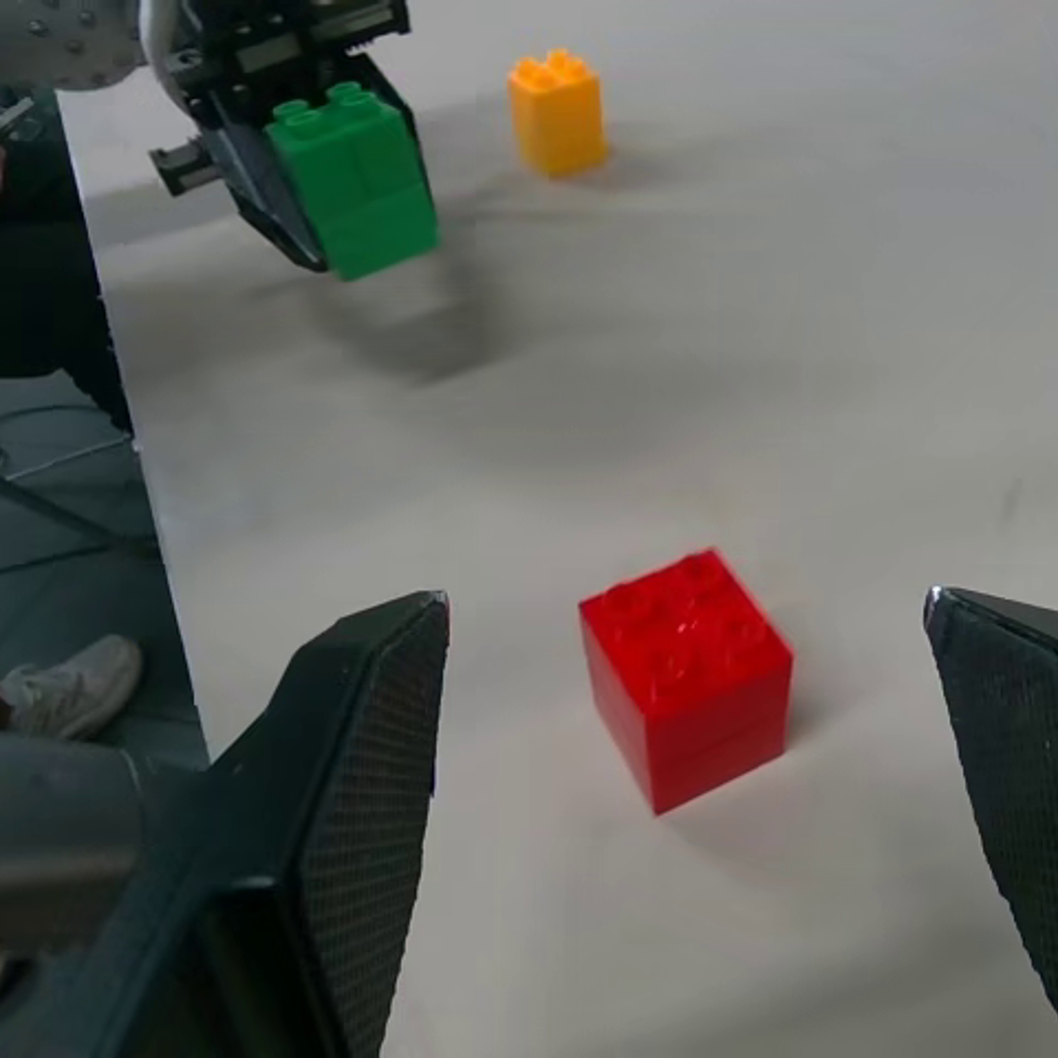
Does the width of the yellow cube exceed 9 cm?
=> No.
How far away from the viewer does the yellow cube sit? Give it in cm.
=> 36 cm.
